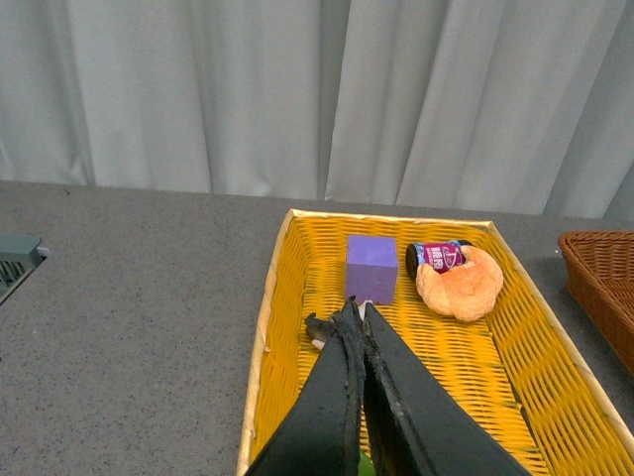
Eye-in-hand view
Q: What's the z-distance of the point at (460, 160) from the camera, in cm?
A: 63.3 cm
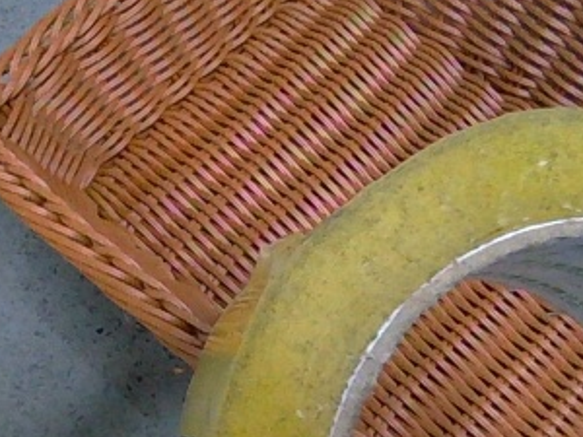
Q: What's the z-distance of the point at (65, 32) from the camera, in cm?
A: 29.7 cm
